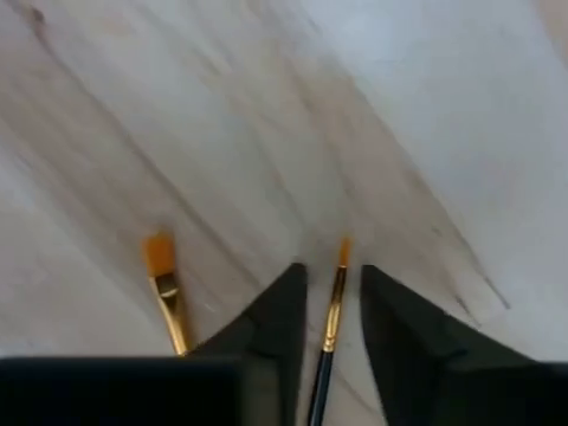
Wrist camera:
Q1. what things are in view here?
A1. two paintbrushes, gripper fingers, pale wood-look surface

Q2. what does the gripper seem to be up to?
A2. it seems to be picking up or putting down a paintbrush.

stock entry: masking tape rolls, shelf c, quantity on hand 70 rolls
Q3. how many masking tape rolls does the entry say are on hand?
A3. the entry says there are 70 rolls on hand.

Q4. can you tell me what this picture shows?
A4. it's a slightly blurry close-up of two orange-tipped paintbrushes on a pale wood-look surface, with dark gripper fingers around one of them.

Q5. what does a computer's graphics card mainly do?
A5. it mainly handles drawing the images that get shown on the screen.

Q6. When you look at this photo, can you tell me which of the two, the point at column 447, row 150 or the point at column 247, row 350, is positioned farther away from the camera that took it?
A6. the point at column 447, row 150

